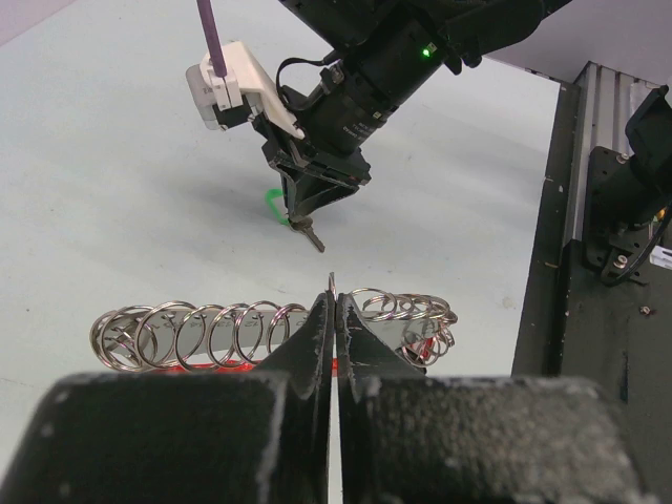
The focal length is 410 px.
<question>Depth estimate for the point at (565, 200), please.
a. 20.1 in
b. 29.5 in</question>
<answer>a</answer>
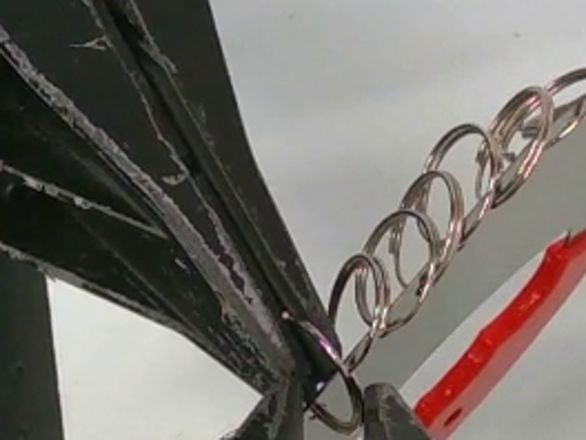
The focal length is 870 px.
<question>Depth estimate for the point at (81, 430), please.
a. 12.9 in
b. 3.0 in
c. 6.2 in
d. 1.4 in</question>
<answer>a</answer>
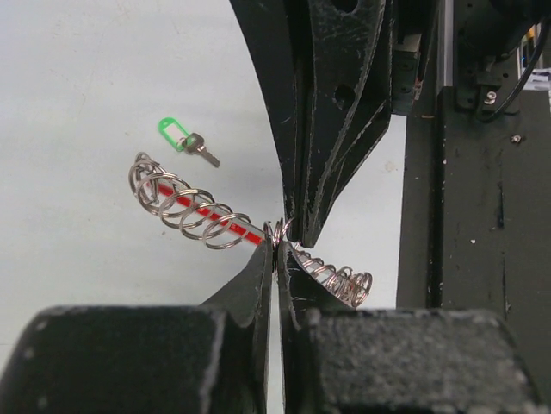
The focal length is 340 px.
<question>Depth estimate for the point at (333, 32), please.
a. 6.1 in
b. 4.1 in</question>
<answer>b</answer>
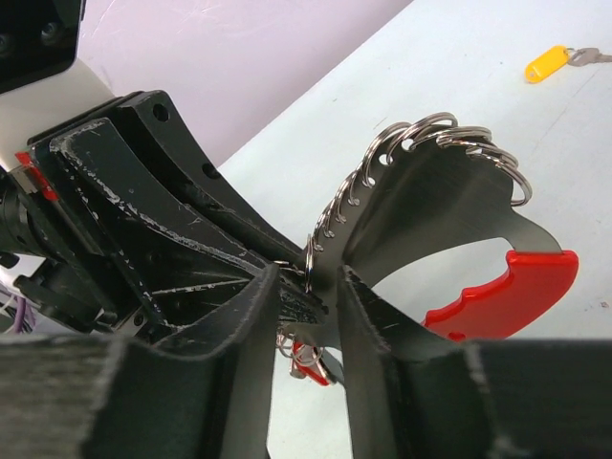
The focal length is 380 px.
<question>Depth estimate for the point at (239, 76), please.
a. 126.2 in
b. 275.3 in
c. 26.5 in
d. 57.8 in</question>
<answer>c</answer>
